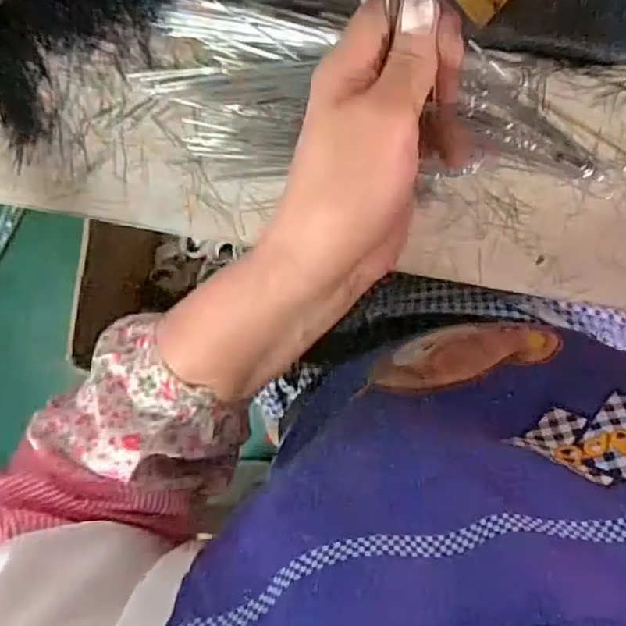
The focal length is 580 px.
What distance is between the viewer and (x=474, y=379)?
28.1 cm

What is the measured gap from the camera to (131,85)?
0.401 m

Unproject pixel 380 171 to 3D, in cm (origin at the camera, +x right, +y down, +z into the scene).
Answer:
(2.6, -5.3, 20.9)

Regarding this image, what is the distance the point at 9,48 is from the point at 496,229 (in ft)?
1.142

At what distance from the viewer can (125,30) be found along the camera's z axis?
39.4cm

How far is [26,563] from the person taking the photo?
0.825ft

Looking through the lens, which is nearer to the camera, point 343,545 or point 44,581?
point 343,545

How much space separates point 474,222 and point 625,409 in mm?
182

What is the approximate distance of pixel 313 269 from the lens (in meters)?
0.227

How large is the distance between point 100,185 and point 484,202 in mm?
266

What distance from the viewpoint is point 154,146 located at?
41.0 cm

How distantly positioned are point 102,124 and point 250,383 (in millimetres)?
242

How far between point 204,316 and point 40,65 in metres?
0.267

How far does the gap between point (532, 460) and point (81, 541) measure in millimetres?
186

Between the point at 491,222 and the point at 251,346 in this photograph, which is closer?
the point at 251,346

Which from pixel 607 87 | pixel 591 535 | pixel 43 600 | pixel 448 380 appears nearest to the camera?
pixel 591 535

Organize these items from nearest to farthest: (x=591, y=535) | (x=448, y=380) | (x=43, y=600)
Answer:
(x=591, y=535) → (x=43, y=600) → (x=448, y=380)

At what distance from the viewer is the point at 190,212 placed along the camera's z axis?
414 mm

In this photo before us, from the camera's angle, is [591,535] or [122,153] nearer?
[591,535]

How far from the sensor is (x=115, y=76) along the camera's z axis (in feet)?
1.326

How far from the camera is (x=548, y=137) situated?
0.362 m

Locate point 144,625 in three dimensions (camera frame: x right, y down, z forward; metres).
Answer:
(-0.055, 0.108, 0.223)

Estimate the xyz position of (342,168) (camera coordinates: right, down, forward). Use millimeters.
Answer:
(12, -54, 210)
